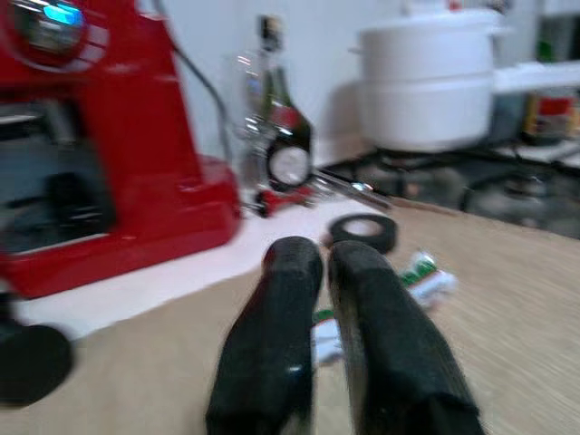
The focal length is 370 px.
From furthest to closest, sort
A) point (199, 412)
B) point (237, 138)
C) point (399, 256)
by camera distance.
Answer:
point (237, 138) > point (399, 256) > point (199, 412)

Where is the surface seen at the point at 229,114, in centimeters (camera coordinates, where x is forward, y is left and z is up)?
(45.4, 7.7, 13.1)

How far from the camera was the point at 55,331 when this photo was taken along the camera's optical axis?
0.757 ft

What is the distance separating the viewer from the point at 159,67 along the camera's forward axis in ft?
1.069

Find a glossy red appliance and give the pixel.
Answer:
(101,154)

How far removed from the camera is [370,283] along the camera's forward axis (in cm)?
7.4

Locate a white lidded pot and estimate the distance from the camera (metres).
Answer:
(426,86), 0.454 metres

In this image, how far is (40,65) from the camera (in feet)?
0.925

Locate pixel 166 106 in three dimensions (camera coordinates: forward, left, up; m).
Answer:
(0.335, 0.115, 0.104)

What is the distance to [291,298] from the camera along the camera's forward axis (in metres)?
0.069

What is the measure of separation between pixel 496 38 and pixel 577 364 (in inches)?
15.97

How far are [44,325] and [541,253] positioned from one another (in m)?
0.365

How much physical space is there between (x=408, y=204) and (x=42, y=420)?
36.1cm

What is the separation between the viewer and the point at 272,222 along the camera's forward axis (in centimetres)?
42.7

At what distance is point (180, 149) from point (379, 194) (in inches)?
9.53

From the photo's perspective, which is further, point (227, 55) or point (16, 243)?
point (227, 55)

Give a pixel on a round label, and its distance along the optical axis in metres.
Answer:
(290, 167), 0.497 metres

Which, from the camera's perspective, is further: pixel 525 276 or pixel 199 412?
pixel 525 276

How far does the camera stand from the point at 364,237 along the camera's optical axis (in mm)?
334

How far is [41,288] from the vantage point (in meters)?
0.327
